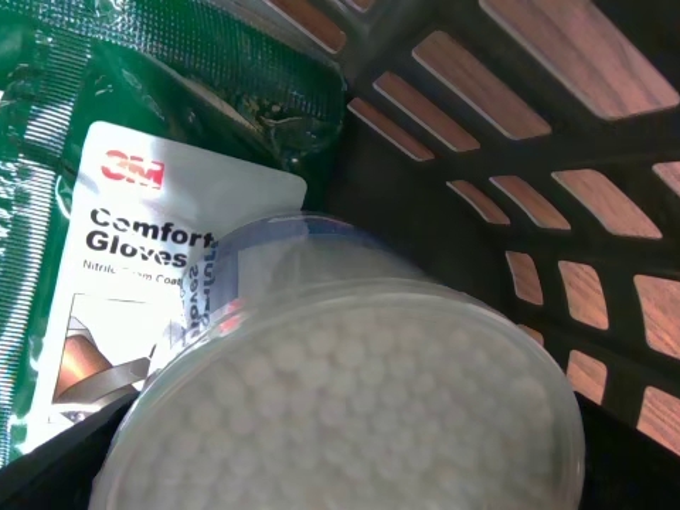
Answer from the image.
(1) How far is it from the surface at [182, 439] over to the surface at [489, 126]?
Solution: About 74 millimetres.
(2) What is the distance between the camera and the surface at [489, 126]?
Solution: About 85 millimetres.
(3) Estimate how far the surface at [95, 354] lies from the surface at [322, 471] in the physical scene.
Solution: About 88 millimetres.
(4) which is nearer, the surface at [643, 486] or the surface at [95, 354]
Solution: The surface at [643, 486].
